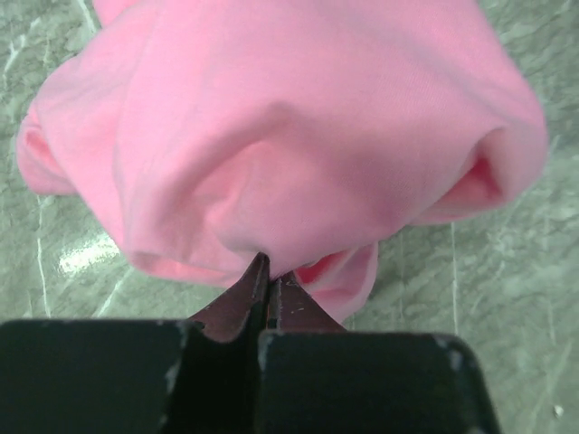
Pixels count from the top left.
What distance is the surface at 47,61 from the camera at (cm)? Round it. 24 centimetres
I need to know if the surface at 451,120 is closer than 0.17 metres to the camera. yes
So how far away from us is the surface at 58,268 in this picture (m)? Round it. 0.24 metres
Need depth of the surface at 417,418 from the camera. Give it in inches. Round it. 1 inch
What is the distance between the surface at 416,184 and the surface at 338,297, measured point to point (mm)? 124 millimetres
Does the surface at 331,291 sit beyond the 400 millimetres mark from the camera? no
